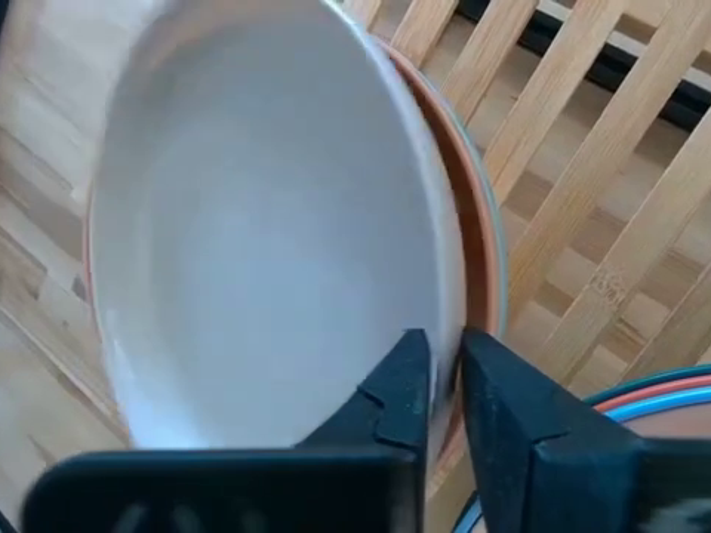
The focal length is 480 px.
1. Can you estimate how far the point at (458, 382) is from the point at (177, 401) in millimetres?
122 mm
2. how far away is the point at (33, 348) from the camera in this shot
I need it in millimetres.
574 mm
3. How much distance lies between the point at (33, 348) and the point at (578, 199), point to point in millimetres?
617 mm
4. distance from camera to the point at (353, 427) in millimetres?
63 mm
5. farther from camera: the point at (458, 382) or the point at (578, 199)?
The point at (578, 199)
6. From where this photo was taken, how far away is the point at (25, 24) in millimetres?
536 mm
7. Depth of the point at (45, 65) from the viewer in millimetres?
528 mm
8. Depth of the point at (177, 401) from the viewer in millimetres?
183 mm
